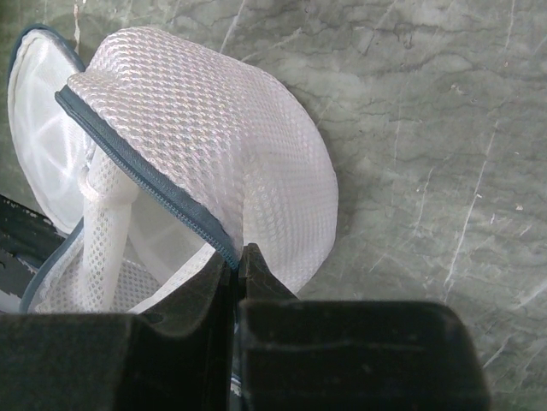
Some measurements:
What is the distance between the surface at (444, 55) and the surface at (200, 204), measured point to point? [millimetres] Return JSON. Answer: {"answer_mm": 141}
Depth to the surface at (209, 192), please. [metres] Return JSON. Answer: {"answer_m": 0.121}
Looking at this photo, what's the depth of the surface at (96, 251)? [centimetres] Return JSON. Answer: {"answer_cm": 20.5}
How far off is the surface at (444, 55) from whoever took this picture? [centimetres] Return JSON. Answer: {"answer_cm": 17.9}
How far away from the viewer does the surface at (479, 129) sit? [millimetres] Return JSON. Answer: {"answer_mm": 183}
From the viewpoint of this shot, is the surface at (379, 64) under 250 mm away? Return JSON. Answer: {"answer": true}
